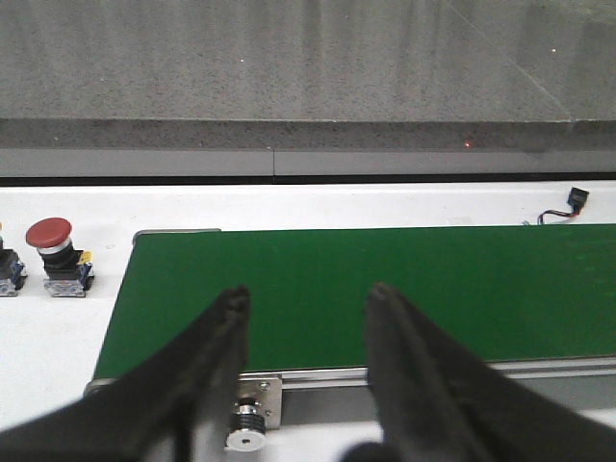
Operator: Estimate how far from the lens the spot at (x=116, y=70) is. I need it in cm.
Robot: Approximately 66.1 cm.
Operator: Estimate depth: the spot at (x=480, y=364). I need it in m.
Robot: That's 0.083 m.
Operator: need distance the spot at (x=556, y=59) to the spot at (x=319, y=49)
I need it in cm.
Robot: Approximately 38.4 cm.
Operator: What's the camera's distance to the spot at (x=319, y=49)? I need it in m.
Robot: It's about 0.770 m away.
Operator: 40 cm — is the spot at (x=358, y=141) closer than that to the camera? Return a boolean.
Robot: False
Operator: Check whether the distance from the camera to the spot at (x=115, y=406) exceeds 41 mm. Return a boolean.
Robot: True
